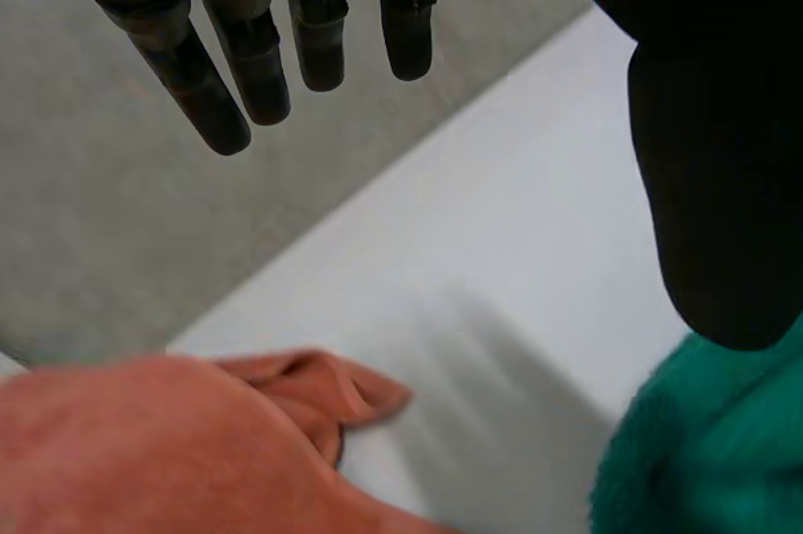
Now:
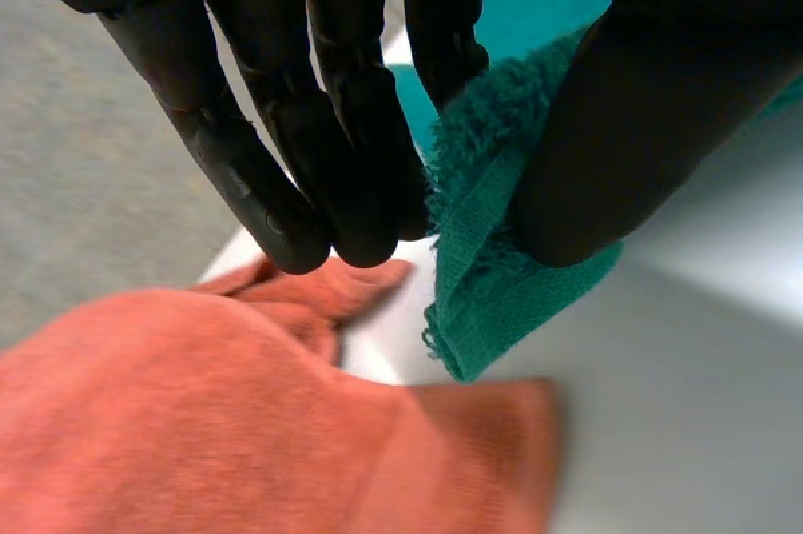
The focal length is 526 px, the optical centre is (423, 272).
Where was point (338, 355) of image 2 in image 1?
[339, 458]
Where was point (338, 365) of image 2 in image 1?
[338, 468]
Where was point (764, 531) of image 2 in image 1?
out of view
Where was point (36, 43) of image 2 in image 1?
[125, 89]
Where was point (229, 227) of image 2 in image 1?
[251, 267]
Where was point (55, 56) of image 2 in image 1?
[138, 102]
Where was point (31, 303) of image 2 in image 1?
[64, 304]
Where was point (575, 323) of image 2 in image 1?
[518, 503]
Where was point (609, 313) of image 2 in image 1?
[543, 505]
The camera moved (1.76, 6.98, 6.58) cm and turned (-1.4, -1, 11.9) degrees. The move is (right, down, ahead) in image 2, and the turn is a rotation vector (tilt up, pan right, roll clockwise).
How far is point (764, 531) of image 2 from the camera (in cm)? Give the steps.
In image 1: out of view, so can't triangulate
Estimated depth: about 10.5 cm
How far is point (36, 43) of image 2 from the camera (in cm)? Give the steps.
In image 1: (125, 89)
Lens distortion: small
With the camera's turn undone = (125, 89) rotated by (1.4, 1, -11.9) degrees = (102, 141)
Disparity in y = 141 - 43 = 98 px
Pixels from centre = 141 - 272 = -131 px
Depth = (focal length * move down - pixels from centre * move ahead) / disparity = (526 * 6.98 - (-131) * 6.58) / 98 = (3671.48 - (-861.98)) / 98 = 4533.46 / 98 = 46.3 cm
